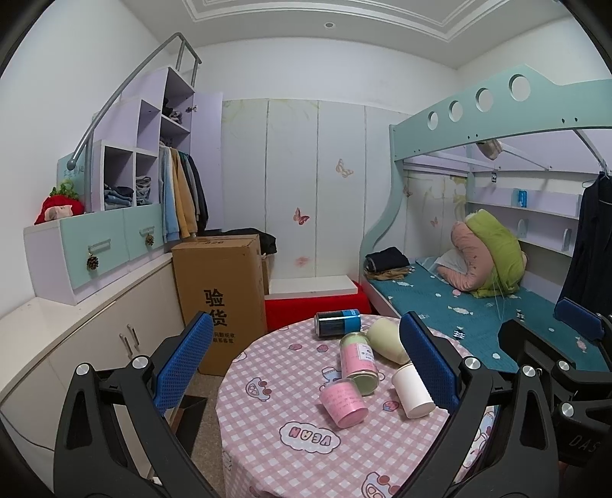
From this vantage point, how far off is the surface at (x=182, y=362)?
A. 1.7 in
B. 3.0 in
B
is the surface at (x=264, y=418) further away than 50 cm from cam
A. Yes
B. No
B
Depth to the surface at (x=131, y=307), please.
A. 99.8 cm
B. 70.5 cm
B
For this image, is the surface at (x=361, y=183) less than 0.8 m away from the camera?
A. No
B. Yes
A
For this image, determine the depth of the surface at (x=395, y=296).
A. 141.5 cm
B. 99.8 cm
A
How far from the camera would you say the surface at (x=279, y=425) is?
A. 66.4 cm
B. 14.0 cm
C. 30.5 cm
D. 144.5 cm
C
